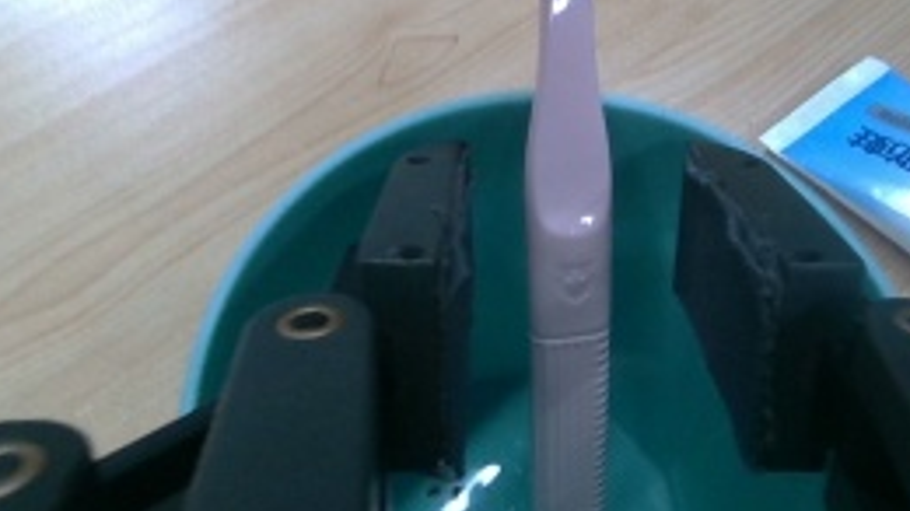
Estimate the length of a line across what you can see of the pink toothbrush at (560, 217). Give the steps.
True size ≈ 1.0 cm
Opposite edges: (526, 217), (610, 217)
Size in the image = 610 - 526 = 84 px
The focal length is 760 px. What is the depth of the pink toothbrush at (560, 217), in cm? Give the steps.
Distance = focal length * true size / size in the image = 760 * 1.0 / 84 = 9.0 cm
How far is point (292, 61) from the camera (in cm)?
23.8
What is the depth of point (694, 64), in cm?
24.8
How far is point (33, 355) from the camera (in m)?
0.185
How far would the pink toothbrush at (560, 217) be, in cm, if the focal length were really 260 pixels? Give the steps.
Distance = focal length * true size / size in the image = 260 * 1.0 / 84 = 3.1 cm
